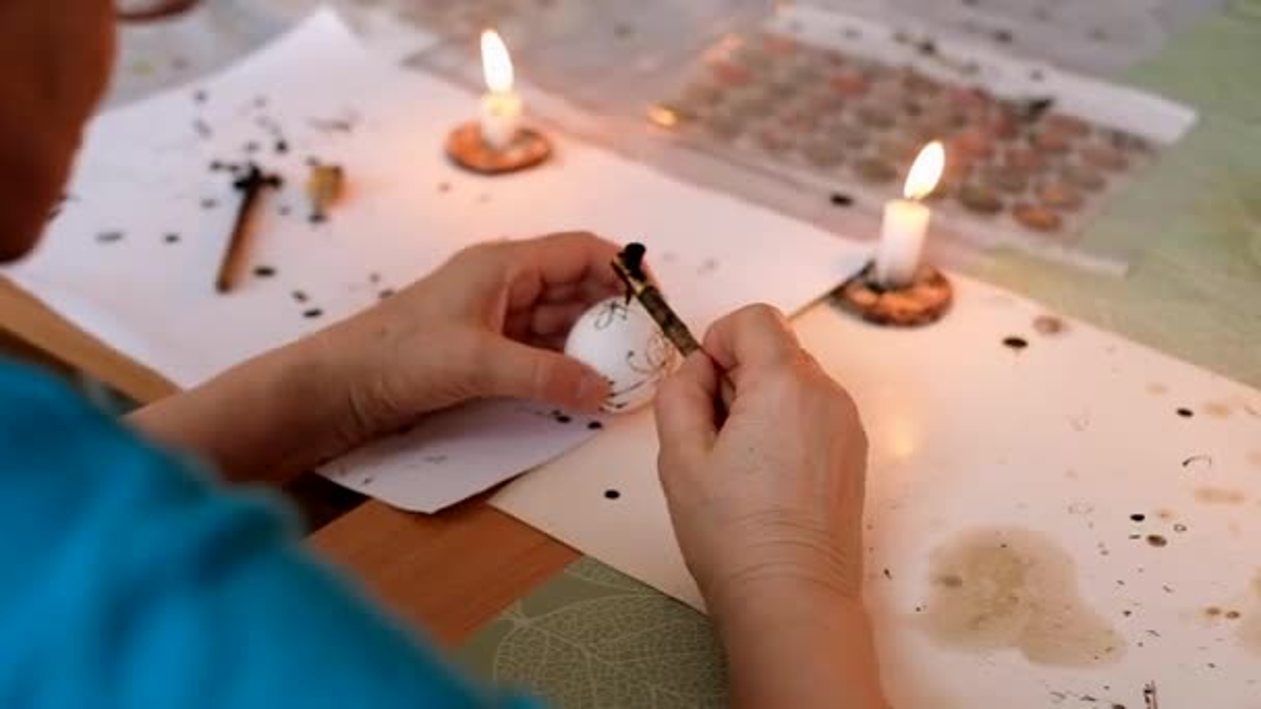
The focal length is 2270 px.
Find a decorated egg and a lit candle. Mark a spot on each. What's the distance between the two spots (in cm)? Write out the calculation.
Decorated egg: at (623, 351), depth ≈ 81.2 cm
Lit candle: at (907, 220), depth ≈ 87.8 cm
Gap across the image ≈ 12.1 cm
Depth gap = 87.8 - 81.2 = 6.6 cm
Total distance = √(gap across the image² + depth gap²) = √(12.1² + 6.6²) = 13.8 cm
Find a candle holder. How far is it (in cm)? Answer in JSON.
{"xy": [897, 301], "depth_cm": 88.3}
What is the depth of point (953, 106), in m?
1.02
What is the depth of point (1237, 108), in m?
1.02
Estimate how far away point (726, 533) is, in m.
0.72
